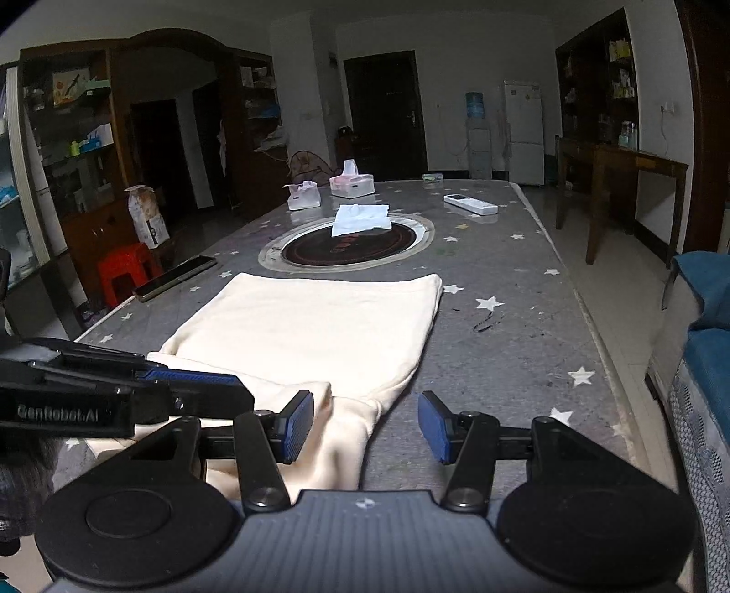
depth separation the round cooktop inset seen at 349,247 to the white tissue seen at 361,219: 11 cm.
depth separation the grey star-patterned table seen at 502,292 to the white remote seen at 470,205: 29 cm.
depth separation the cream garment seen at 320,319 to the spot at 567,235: 202 cm.
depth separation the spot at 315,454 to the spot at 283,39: 298 cm.
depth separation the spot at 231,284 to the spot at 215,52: 209 cm.
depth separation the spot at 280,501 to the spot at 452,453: 4 cm.
